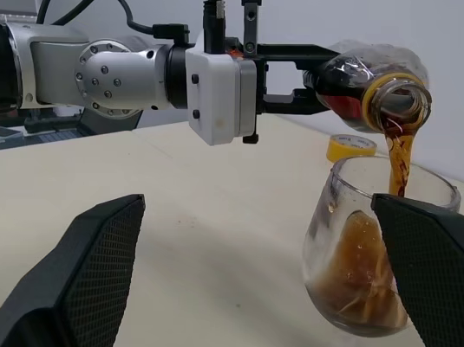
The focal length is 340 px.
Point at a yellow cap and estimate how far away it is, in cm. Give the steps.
Pixel: (343, 145)
Edge pixels: (328, 149), (375, 144)
Apparent size = √((375 - 328)² + (149 - 144)²) = 47 px
True size ≈ 8.4 cm
Depth = focal length × true size / apparent size = 340 × 8.4 / 47 = 60.8 cm
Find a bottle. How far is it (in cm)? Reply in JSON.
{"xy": [369, 83], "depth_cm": 17.0}
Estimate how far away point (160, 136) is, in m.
0.65
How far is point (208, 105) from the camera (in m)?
0.19
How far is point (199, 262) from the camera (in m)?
0.34
